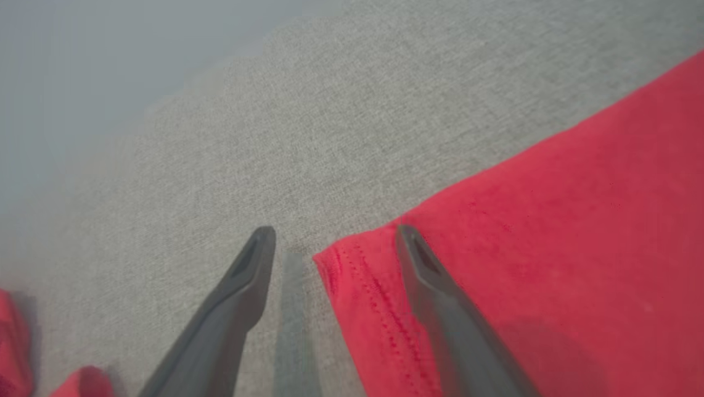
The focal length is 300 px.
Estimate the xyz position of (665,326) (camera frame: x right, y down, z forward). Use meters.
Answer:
(0.074, 0.030, 0.068)

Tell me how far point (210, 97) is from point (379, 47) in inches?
4.42

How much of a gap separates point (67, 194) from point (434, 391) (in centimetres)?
25.8

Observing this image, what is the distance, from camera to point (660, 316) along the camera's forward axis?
0.070m

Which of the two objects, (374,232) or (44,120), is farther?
(44,120)

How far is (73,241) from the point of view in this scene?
0.537ft

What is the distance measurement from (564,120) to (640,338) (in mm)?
69

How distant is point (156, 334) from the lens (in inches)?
4.45

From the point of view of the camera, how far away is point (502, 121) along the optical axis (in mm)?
111

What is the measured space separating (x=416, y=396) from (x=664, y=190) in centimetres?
8.7

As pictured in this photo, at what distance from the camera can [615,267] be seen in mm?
77

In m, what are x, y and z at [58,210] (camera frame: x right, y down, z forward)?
(-0.198, 0.008, 0.191)

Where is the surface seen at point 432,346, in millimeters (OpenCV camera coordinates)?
(20, 37, 74)

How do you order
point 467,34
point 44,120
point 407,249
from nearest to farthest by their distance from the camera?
point 407,249 → point 467,34 → point 44,120

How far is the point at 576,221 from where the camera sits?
0.282 feet

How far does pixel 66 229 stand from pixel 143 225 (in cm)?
7.4

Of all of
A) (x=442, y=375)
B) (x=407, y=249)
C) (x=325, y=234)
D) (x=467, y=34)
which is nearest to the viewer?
(x=442, y=375)

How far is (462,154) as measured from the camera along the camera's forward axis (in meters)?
0.110

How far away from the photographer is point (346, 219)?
0.112m

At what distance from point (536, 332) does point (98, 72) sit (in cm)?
56.2

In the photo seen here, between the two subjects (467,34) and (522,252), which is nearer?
(522,252)

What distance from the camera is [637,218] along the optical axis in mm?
81
